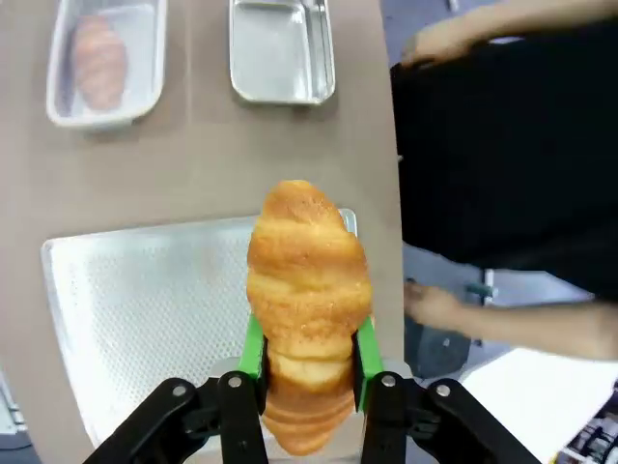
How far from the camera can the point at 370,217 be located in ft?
1.61

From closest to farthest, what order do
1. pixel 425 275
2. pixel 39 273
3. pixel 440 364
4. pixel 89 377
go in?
pixel 39 273, pixel 89 377, pixel 440 364, pixel 425 275

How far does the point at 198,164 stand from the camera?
401 millimetres

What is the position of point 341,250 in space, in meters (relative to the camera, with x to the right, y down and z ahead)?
(0.011, 0.004, 0.124)

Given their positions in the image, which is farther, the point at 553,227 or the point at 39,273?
the point at 553,227

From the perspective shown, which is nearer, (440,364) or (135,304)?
(135,304)

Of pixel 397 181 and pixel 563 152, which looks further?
pixel 397 181

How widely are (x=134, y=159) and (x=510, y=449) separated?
1.397ft

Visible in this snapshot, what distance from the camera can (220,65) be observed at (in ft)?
1.31

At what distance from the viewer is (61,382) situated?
0.35 m

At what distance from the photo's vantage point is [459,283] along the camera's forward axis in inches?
68.05

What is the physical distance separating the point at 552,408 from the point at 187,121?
3.800 feet

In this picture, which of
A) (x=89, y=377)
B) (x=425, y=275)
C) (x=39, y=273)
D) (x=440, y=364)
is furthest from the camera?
(x=425, y=275)

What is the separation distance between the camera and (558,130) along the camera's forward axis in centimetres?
34.1

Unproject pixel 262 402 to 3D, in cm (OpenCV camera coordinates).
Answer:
(-1.6, 5.6, 11.1)

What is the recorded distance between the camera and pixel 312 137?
0.45 meters

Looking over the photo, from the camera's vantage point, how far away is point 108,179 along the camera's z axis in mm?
362

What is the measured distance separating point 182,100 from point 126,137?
0.08 m

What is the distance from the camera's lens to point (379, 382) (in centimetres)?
10.1

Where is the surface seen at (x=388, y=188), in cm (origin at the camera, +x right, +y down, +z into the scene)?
(11.4, -7.2, 49.8)

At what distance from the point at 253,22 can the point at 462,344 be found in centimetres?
123.0

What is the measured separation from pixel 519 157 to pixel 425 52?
0.726 feet

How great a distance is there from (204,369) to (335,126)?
14.46 inches
